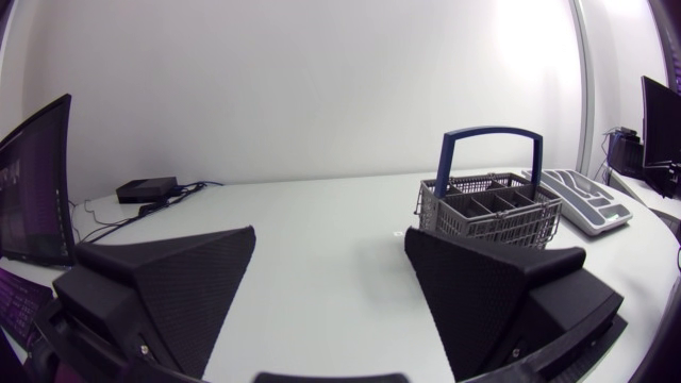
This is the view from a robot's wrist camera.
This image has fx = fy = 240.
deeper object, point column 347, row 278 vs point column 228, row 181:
point column 228, row 181
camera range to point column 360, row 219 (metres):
0.51
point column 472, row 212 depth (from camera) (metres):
0.32
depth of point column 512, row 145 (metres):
0.81
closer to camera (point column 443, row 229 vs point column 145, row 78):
point column 443, row 229
